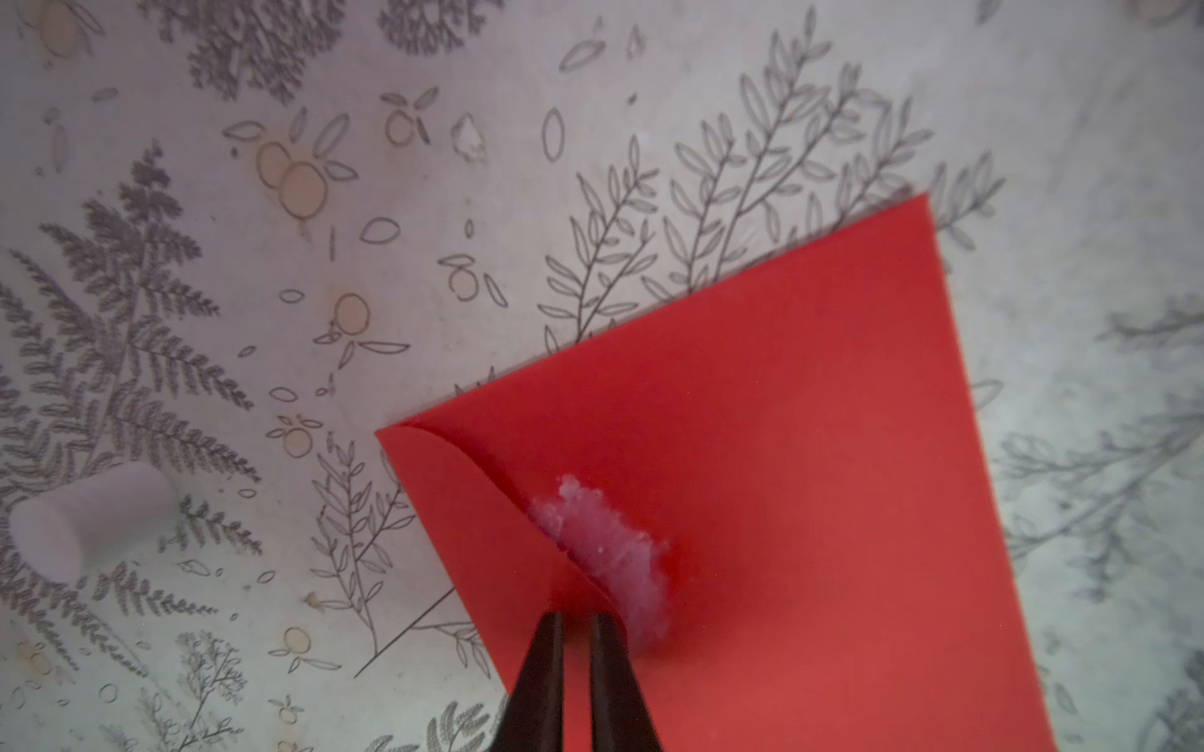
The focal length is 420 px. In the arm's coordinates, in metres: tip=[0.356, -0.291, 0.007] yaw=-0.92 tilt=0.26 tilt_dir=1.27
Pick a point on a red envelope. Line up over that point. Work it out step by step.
Red envelope: at (762, 418)
Where the gripper would land: (587, 628)
Offset right in the picture ≈ 0.033 m
Offset up in the picture ≈ 0.049 m
Picture right, in the arm's axes = (cos(yaw), sin(yaw)) = (cos(-0.92), sin(-0.92)) = (0.606, -0.796)
Picture up, in the arm's axes = (-sin(yaw), cos(yaw)) = (0.796, 0.606)
Move = offset right × picture right + offset up × picture up = 0.033 × (0.606, -0.796) + 0.049 × (0.796, 0.606) = (0.059, 0.003) m
New position = tip + move = (0.356, -0.291) + (0.059, 0.003) = (0.415, -0.288) m
Length of the move = √(0.059² + 0.003²) = 0.059 m
Already lined up (within 0.02 m)? 0.059 ≥ 0.02, so no
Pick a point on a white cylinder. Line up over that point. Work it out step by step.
White cylinder: at (119, 510)
Where the gripper would land: (587, 628)
Offset right in the picture ≈ -0.106 m
Offset up in the picture ≈ 0.026 m
Picture right, in the arm's axes = (cos(yaw), sin(yaw)) = (cos(-0.92), sin(-0.92)) = (0.606, -0.796)
Picture up, in the arm's axes = (-sin(yaw), cos(yaw)) = (0.796, 0.606)
Move = offset right × picture right + offset up × picture up = -0.106 × (0.606, -0.796) + 0.026 × (0.796, 0.606) = (-0.044, 0.100) m
New position = tip + move = (0.356, -0.291) + (-0.044, 0.100) = (0.312, -0.191) m
Length of the move = √((-0.044)² + 0.100²) = 0.109 m
Already lined up (within 0.02 m)? 0.109 ≥ 0.02, so no
